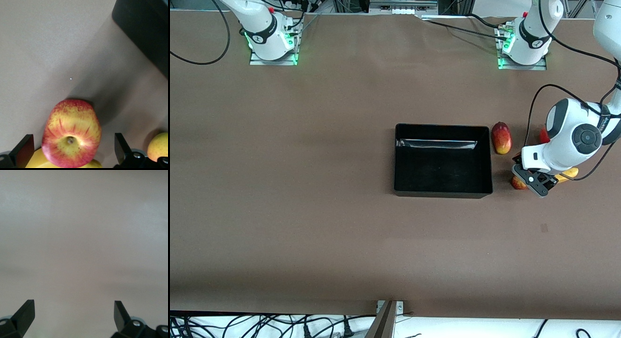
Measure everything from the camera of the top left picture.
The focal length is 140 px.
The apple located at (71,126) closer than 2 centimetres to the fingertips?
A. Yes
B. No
B
